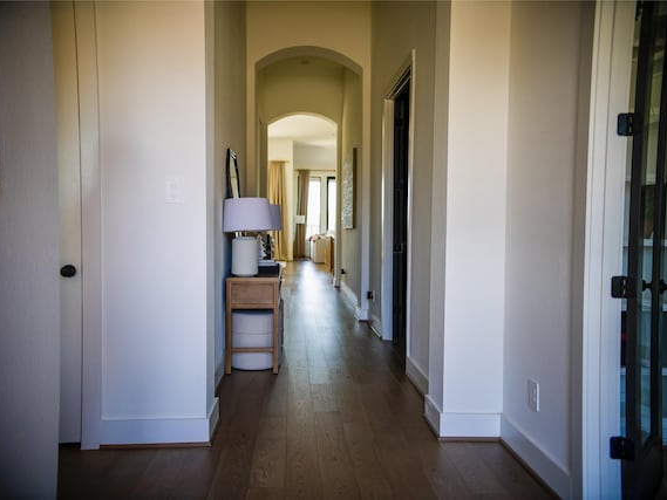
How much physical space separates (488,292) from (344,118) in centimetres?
567

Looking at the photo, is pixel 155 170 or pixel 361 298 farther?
pixel 361 298

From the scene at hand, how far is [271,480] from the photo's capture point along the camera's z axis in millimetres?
2024

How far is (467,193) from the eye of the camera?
236cm

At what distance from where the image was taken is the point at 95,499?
1859 mm

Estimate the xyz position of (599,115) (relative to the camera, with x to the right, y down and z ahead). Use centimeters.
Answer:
(93, -47, 168)

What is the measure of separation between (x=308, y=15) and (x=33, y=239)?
473 centimetres

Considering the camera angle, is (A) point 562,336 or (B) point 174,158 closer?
(A) point 562,336

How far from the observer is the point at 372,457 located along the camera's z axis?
2.25 meters

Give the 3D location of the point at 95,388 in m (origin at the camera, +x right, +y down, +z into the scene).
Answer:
(-1.13, 0.65, 2.29)

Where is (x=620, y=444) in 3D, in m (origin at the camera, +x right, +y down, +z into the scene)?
(1.02, 0.69, 1.71)

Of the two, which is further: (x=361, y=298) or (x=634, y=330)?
(x=361, y=298)

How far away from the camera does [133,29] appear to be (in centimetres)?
225

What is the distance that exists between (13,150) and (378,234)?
12.9 feet

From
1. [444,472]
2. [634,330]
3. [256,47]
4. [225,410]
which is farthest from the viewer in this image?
[256,47]

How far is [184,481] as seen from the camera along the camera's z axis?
2.01 m

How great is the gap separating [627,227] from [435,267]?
0.98 m

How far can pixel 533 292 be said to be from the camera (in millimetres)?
2098

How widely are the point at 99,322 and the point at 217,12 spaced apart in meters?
1.93

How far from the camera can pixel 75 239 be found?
2250 millimetres

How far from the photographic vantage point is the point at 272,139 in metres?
13.3

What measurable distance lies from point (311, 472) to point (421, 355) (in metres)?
1.28

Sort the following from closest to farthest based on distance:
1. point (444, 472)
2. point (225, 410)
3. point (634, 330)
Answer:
point (634, 330), point (444, 472), point (225, 410)
